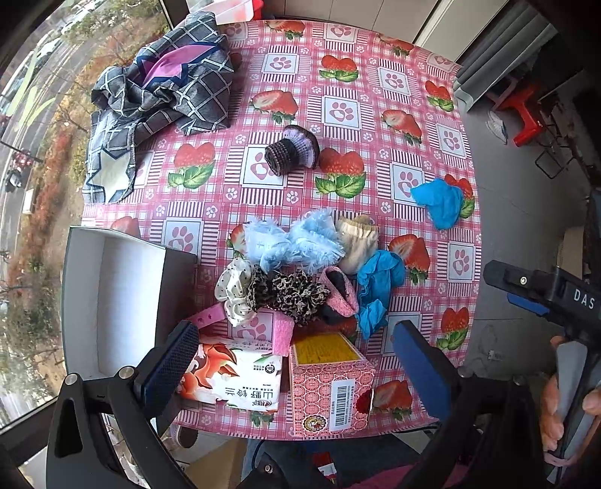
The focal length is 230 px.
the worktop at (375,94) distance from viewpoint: 0.353 m
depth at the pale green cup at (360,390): can't see any pale green cup
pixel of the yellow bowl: yellow bowl not found
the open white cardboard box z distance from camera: 0.307 m
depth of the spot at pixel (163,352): 0.079 m
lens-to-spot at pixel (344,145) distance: 0.345 m
